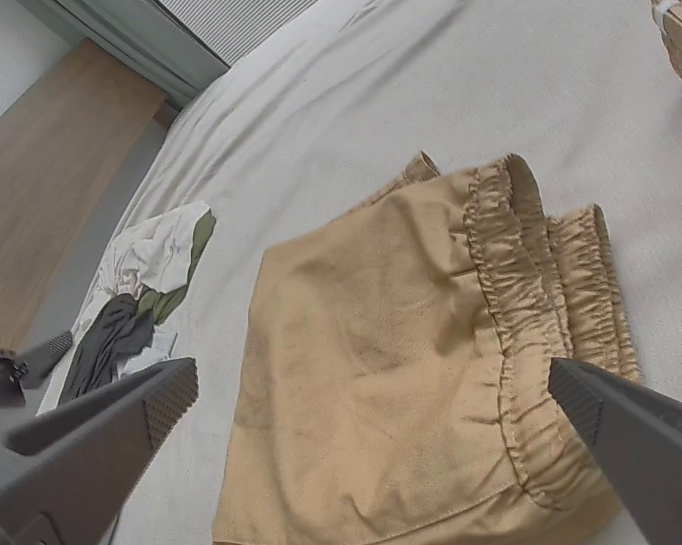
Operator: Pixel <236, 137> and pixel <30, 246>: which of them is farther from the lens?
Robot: Pixel <30, 246>
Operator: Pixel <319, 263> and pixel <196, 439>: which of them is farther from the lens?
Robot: Pixel <196, 439>
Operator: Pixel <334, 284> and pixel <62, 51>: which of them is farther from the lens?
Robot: Pixel <62, 51>
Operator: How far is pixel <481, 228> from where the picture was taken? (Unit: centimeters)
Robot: ~18.1 cm
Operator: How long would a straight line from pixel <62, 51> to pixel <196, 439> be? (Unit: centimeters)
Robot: ~146.8 cm
